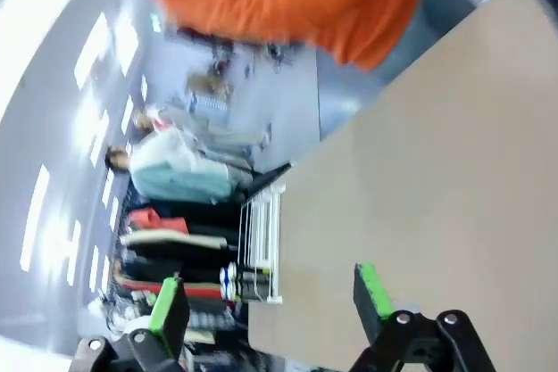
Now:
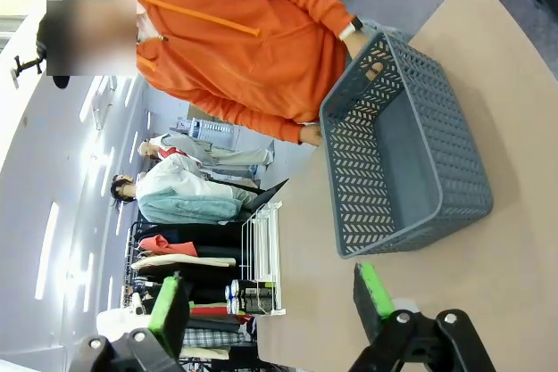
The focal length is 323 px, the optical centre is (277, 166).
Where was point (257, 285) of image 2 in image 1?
[255, 270]
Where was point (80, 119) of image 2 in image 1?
[78, 85]
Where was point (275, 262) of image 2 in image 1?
[274, 248]
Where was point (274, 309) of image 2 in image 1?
[270, 295]
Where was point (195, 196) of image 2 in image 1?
[190, 173]
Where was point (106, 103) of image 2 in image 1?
[105, 70]
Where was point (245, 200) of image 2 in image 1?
[240, 181]
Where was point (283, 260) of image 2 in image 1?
[282, 247]
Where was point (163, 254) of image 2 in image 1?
[154, 230]
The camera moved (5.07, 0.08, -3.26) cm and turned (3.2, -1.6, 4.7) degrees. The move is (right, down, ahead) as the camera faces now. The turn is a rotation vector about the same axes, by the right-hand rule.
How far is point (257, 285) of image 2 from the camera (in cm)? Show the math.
Same point in image 1: (255, 270)
Lens distortion: too large to triangulate
Depth ≈ 100.3 cm
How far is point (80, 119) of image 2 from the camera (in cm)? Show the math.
Same point in image 1: (78, 85)
Lens distortion: too large to triangulate
Depth ≈ 352.5 cm
